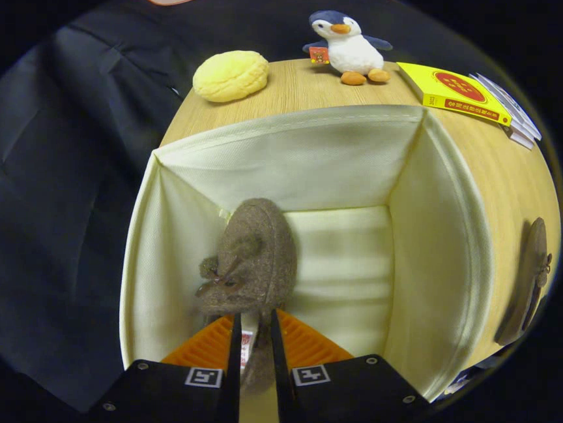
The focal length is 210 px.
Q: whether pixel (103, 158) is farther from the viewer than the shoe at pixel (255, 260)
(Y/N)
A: Y
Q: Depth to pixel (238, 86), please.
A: 35.1 cm
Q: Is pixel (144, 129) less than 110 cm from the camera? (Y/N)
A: Y
